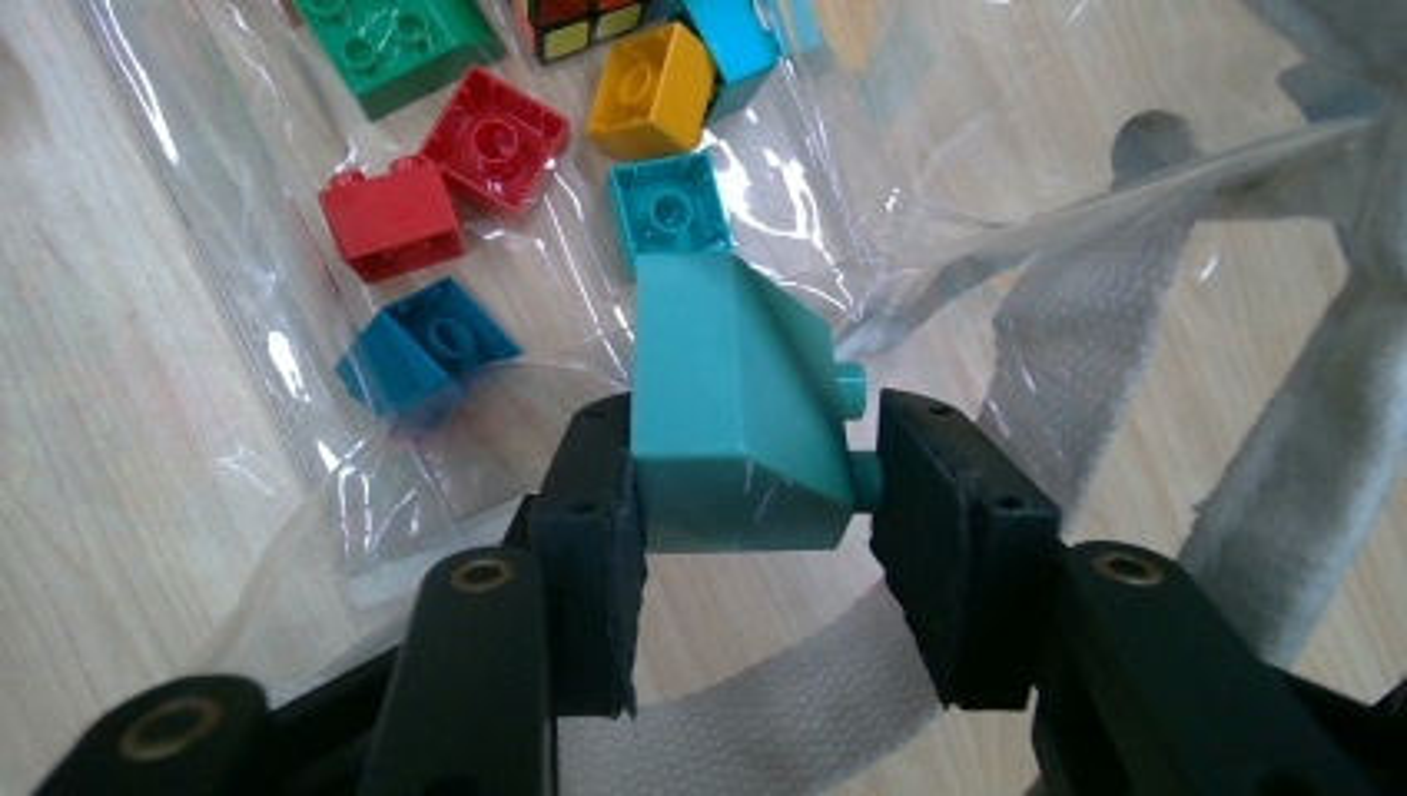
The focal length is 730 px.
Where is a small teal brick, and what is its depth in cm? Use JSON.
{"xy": [665, 203], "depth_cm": 21.9}
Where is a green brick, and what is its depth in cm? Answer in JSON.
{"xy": [403, 44], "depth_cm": 20.0}
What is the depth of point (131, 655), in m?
0.197
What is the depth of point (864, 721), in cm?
9.3
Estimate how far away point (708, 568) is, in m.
0.240
